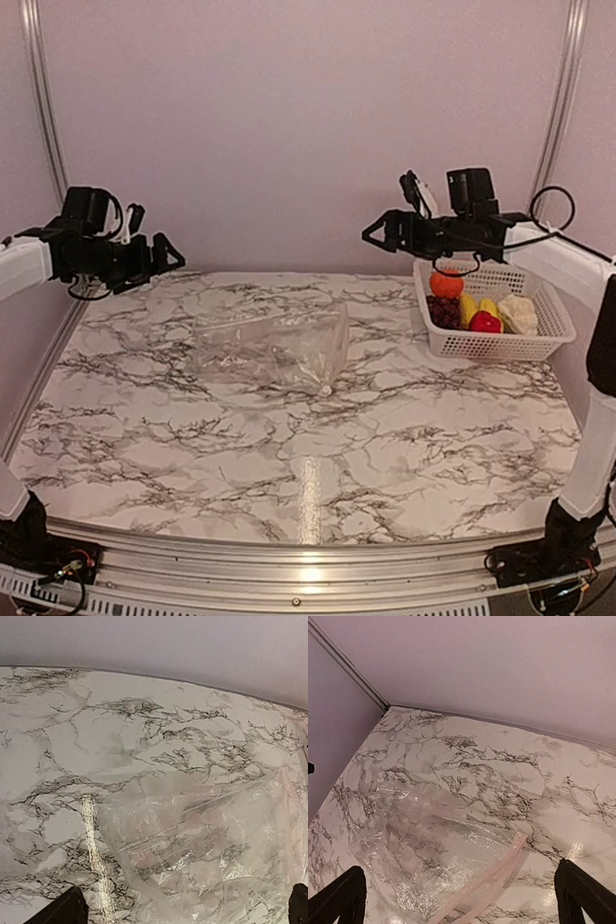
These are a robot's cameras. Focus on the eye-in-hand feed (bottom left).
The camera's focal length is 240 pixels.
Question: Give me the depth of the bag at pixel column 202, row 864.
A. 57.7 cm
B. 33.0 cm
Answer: B

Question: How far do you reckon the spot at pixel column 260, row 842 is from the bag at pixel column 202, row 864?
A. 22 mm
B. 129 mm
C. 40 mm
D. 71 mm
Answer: B

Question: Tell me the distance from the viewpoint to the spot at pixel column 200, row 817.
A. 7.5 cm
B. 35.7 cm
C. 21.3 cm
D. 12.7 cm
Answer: B

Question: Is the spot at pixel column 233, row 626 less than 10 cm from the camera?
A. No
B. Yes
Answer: A

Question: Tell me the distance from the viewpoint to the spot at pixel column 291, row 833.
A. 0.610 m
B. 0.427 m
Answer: B

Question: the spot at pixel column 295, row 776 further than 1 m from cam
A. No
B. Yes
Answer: A

